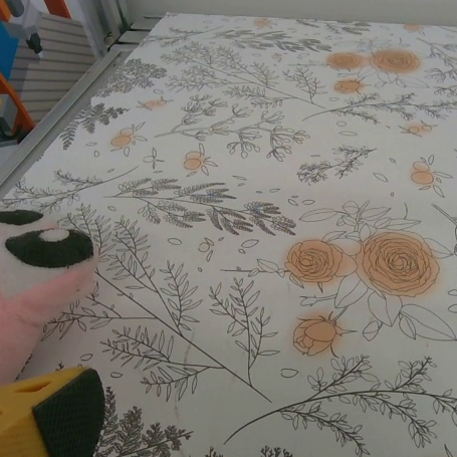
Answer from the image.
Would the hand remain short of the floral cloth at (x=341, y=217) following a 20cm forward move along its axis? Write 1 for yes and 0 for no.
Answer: 0
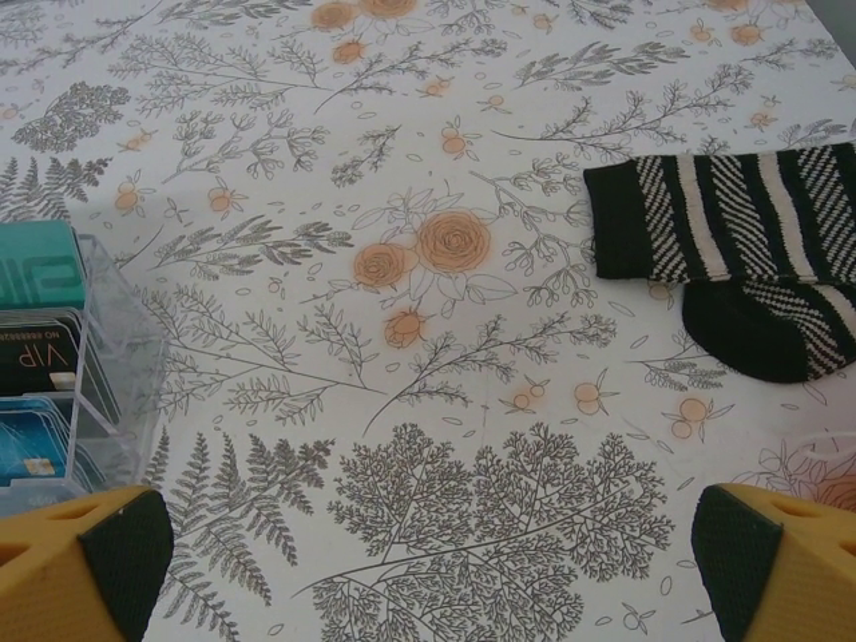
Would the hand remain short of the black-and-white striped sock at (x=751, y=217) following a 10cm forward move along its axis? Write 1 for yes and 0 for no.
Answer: 1
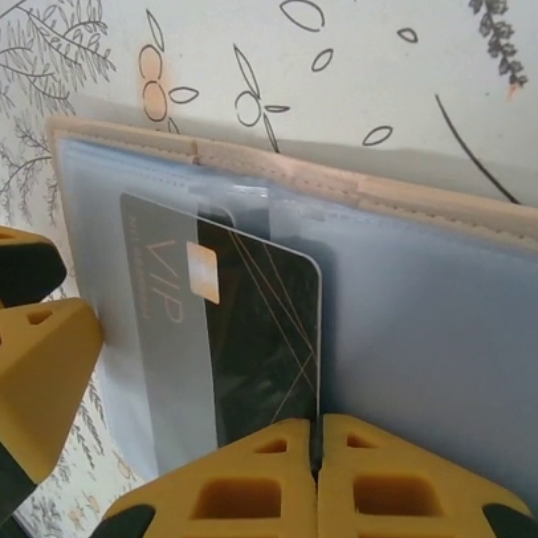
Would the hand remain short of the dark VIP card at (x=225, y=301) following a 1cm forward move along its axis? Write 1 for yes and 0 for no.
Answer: 1
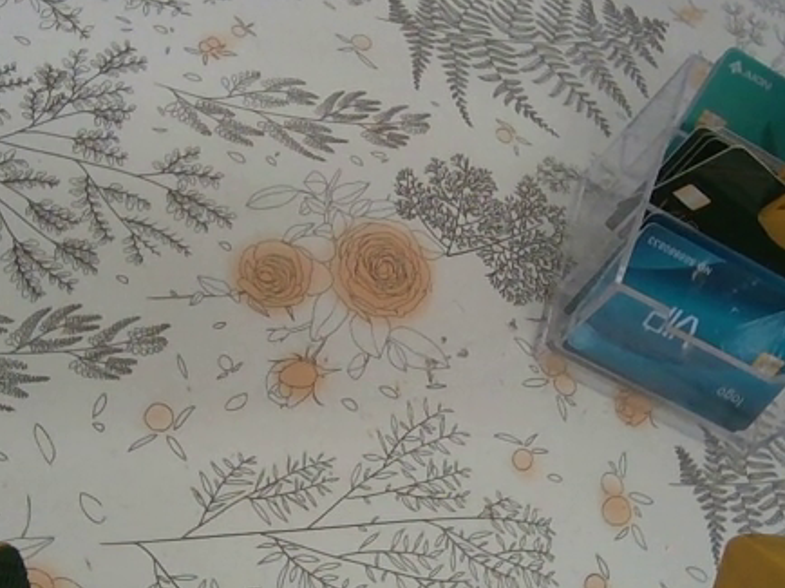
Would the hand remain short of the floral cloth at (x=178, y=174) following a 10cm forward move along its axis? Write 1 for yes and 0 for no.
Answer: 1
